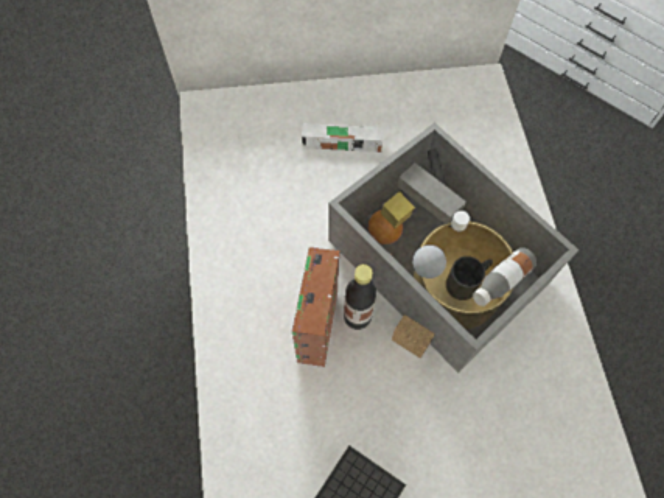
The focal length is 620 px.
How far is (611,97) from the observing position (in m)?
2.45

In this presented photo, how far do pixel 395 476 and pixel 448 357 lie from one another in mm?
251

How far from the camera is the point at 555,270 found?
1164mm

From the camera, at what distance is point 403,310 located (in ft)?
4.18

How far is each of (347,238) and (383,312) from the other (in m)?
0.17

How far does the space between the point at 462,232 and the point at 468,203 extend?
4.16 inches

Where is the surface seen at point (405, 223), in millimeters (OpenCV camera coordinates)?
(166, -58, 1393)

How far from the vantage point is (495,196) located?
1.28 metres

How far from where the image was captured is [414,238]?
4.516ft

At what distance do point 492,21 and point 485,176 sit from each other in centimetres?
48.8

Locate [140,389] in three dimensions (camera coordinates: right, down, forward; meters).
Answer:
(-0.589, 0.437, 1.993)

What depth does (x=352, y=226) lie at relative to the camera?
1202mm

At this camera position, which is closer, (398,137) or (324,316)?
(324,316)

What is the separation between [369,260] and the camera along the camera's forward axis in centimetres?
124.7

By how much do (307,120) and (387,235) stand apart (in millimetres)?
389

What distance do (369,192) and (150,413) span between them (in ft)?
3.63

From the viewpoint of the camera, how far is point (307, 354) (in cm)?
118.7

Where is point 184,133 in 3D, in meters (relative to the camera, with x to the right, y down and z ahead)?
(-0.343, -0.272, 1.494)

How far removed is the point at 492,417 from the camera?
1.21 m
